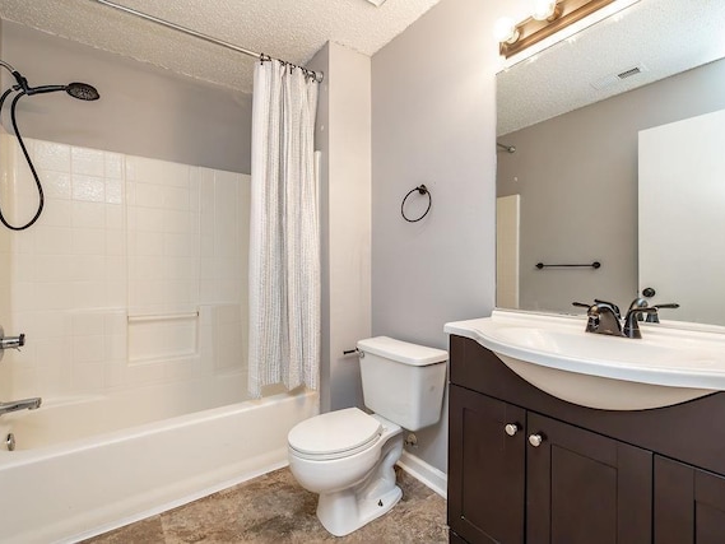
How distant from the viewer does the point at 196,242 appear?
230 cm

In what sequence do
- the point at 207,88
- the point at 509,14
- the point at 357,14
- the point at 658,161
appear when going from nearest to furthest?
the point at 658,161, the point at 509,14, the point at 357,14, the point at 207,88

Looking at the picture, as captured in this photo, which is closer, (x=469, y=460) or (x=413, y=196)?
(x=469, y=460)

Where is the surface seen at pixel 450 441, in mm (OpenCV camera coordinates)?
(318, 619, 1258)

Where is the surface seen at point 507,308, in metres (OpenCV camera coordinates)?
(0.59, 0.15, 1.41)

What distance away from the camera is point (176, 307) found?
7.31 ft

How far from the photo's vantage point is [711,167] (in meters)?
0.99

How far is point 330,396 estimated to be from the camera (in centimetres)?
192

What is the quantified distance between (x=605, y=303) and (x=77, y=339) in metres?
2.55

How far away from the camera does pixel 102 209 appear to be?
1984mm

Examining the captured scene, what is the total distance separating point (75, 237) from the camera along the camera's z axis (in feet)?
6.27

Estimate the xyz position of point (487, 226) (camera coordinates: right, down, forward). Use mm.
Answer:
(533, -197, 1483)

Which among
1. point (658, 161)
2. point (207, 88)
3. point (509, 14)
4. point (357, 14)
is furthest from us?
point (207, 88)

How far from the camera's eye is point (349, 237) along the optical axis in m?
1.99

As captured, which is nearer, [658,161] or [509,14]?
[658,161]

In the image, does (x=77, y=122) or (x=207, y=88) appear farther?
(x=207, y=88)

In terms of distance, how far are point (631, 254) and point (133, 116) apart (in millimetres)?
2710

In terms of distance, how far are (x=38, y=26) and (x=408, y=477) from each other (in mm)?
3133

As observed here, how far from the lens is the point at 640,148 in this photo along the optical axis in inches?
44.4

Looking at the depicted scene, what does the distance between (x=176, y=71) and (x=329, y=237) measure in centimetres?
160

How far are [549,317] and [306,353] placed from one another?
1174mm

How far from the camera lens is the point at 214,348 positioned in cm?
234

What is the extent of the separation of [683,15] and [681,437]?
1207mm
